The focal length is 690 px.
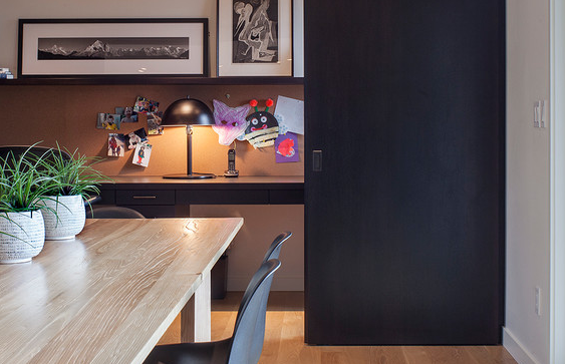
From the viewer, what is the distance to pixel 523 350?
134 inches

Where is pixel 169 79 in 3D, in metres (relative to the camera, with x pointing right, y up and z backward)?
(-0.77, 0.69, -4.63)

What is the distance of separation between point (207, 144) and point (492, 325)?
2.27 m

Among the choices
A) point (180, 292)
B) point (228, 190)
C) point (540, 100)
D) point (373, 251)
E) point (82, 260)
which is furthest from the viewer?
point (228, 190)

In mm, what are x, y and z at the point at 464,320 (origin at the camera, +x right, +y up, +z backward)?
(918, -703, -3720)

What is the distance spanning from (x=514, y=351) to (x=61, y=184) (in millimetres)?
2429

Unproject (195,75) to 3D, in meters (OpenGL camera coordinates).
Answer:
(-0.61, 0.74, -4.78)

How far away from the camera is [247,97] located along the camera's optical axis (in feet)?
16.3

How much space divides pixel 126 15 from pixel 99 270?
3466 mm

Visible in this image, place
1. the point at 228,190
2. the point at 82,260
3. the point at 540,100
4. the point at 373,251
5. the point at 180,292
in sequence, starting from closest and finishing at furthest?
the point at 180,292
the point at 82,260
the point at 540,100
the point at 373,251
the point at 228,190

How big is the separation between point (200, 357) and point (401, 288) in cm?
185

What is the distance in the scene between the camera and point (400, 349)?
3668mm

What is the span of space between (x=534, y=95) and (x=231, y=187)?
1.87m

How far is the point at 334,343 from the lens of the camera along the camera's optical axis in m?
3.70

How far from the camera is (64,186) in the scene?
217 centimetres

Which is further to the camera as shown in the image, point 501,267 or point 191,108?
point 191,108

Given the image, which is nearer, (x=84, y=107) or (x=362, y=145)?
(x=362, y=145)

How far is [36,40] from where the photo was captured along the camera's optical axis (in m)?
4.79

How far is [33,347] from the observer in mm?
1131

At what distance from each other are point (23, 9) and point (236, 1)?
1.55m

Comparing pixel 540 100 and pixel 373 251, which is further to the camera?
pixel 373 251

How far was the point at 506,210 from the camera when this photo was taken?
145 inches

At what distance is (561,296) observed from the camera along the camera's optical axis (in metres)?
3.01
